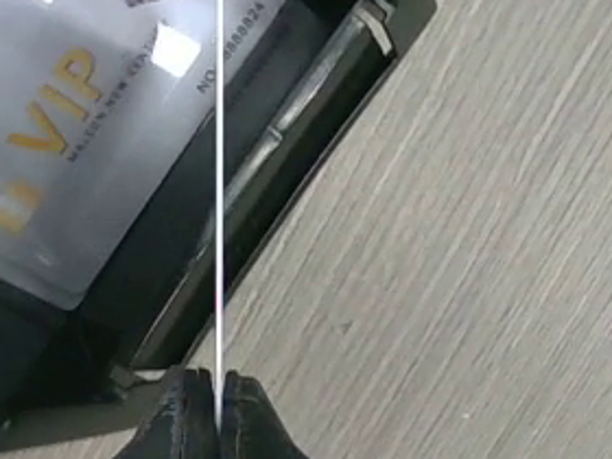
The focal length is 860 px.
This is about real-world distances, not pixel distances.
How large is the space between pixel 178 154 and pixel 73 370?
0.06 meters

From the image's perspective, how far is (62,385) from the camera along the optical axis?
0.17 meters

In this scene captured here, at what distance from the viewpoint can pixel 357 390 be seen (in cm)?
25.2

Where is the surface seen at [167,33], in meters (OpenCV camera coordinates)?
(-0.032, -0.044, 0.194)

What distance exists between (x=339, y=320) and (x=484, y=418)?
60 millimetres

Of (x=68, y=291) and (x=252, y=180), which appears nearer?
(x=252, y=180)

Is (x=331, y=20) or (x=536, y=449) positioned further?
(x=536, y=449)

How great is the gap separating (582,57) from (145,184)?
12.6cm

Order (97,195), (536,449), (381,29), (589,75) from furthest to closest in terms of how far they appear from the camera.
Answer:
(536,449) > (589,75) > (97,195) > (381,29)

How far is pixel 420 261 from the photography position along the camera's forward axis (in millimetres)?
247

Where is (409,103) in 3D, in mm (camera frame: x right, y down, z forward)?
(27, -33, 234)

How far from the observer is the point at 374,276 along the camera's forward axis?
24.4 cm

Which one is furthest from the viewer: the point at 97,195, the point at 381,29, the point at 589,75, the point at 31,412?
the point at 589,75

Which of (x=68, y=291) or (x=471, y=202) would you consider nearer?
(x=68, y=291)

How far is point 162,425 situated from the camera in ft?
0.35

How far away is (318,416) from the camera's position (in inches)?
9.88

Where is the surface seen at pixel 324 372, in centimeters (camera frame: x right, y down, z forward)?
(0.5, 4.2, 24.8)

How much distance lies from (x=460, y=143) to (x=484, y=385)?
0.08 m

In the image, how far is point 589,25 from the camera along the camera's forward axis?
242mm

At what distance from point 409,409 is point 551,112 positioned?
95 millimetres

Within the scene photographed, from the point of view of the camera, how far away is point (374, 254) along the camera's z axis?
0.795 feet

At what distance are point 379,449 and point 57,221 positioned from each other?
4.82 inches

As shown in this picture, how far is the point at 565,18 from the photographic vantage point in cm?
24.0
